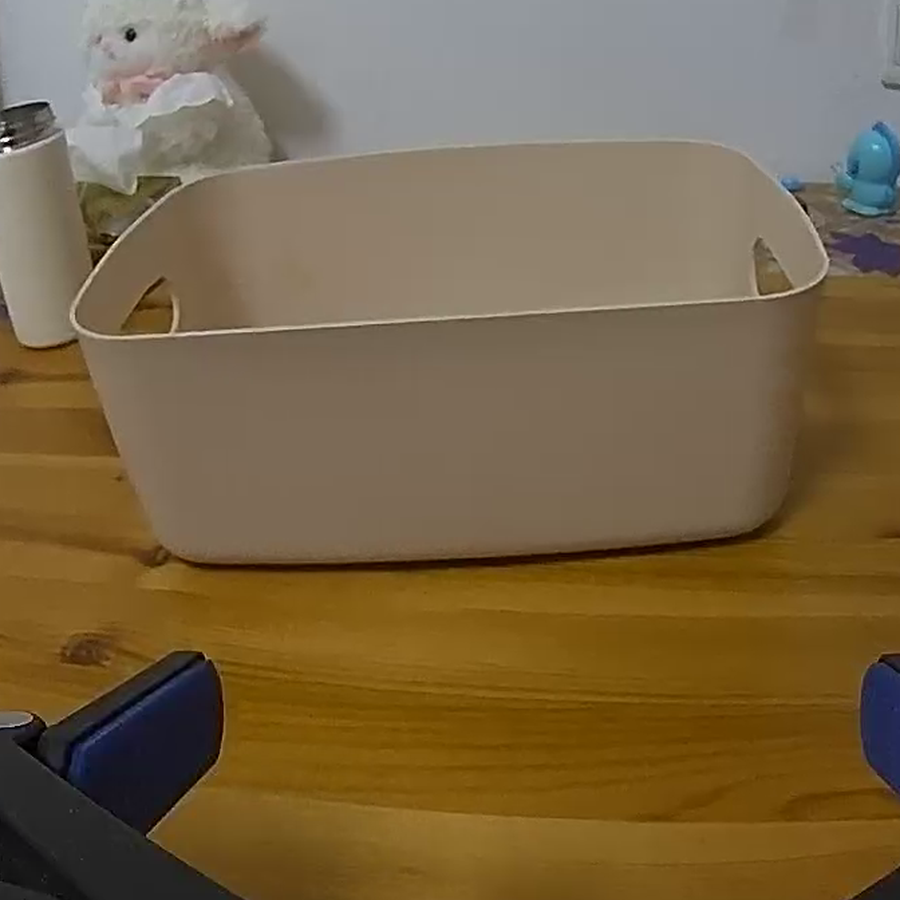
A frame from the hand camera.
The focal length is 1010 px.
Query: Suppose the frame were flipped horizontally; would the blue toy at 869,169 then be rightward of the white bottle at 22,157?
Options: yes | no
Result: no
Query: If a person has spotted the blue toy, is looking rightward in the picture the right advice for finding the white bottle at 22,157?
Options: yes | no
Result: no
